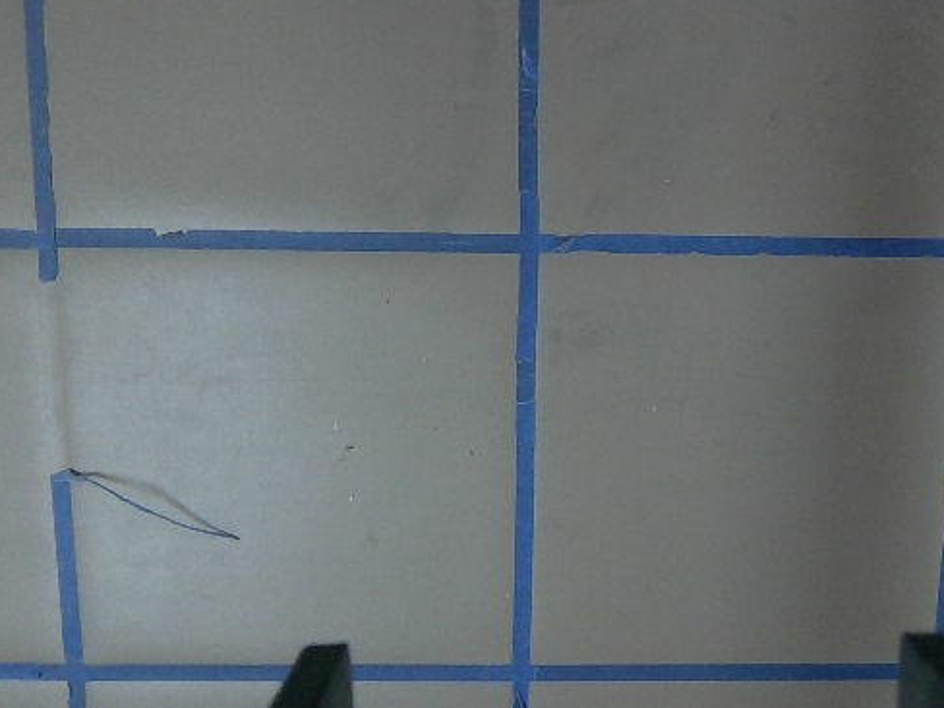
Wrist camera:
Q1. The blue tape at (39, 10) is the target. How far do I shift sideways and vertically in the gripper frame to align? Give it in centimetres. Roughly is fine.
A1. Move the gripper 26 cm to the left and 18 cm up.

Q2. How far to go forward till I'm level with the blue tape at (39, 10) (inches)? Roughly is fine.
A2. About 12 in.

